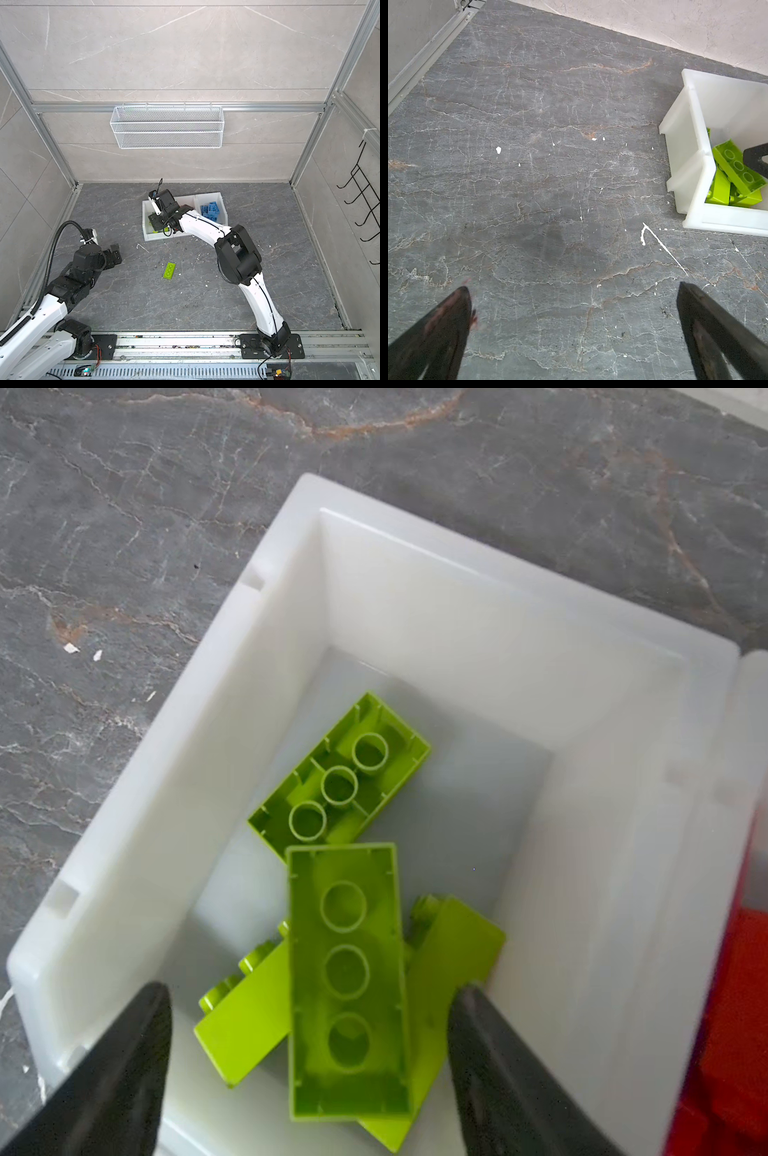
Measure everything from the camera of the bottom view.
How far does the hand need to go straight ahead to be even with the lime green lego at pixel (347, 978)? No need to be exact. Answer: 3cm
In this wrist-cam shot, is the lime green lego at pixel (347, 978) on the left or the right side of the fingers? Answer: right
